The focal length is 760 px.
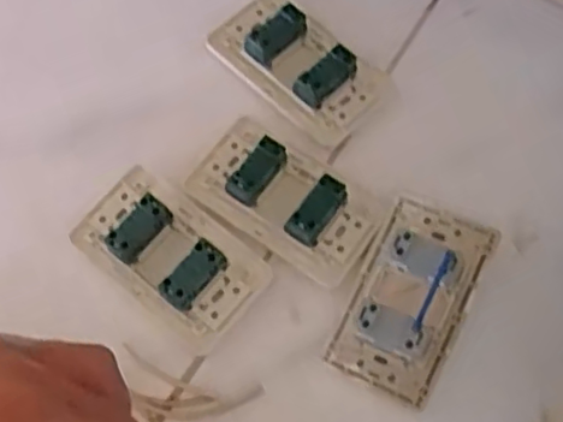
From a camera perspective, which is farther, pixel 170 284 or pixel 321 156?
pixel 321 156

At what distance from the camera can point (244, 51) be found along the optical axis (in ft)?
1.658

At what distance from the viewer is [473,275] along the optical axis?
1.479 ft

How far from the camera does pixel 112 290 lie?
0.511 m

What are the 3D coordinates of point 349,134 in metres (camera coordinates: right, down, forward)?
(0.045, -0.050, 0.494)

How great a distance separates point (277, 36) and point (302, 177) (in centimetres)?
9.7

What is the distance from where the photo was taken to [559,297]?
465 mm

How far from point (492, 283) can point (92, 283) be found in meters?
0.264

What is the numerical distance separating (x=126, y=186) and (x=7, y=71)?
0.434 ft

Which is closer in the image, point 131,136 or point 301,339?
point 301,339

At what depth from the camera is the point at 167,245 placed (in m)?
0.482

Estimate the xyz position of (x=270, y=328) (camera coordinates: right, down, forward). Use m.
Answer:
(-0.007, 0.073, 0.466)

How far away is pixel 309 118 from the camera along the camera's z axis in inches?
19.49

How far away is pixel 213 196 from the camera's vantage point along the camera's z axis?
48.1cm

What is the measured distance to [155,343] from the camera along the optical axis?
48.7cm

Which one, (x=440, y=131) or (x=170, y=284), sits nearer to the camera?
(x=170, y=284)

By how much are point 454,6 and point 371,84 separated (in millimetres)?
85

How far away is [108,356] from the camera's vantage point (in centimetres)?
27.4

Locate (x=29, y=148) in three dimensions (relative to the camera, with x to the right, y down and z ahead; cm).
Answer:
(-17.3, -4.3, 51.8)

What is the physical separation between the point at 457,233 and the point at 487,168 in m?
0.056

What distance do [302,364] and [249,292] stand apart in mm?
54
